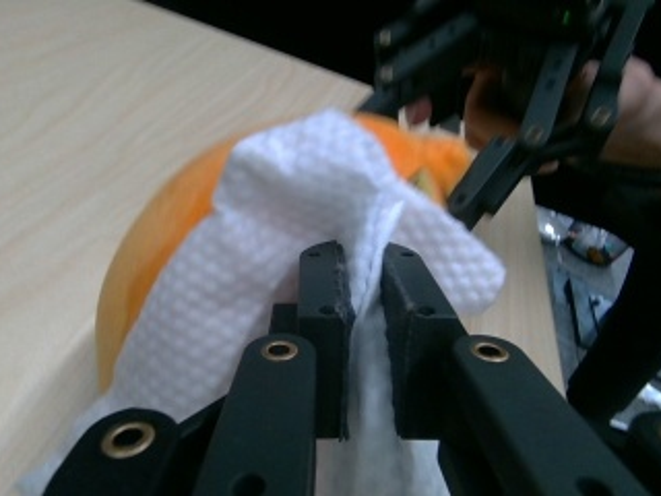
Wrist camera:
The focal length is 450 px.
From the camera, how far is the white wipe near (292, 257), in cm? 10 cm
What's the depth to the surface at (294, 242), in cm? 10 cm
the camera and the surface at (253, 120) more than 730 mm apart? No
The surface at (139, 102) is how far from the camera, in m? 0.33 m
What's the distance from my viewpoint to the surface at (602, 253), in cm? 159 cm
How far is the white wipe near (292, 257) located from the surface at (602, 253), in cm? 177 cm
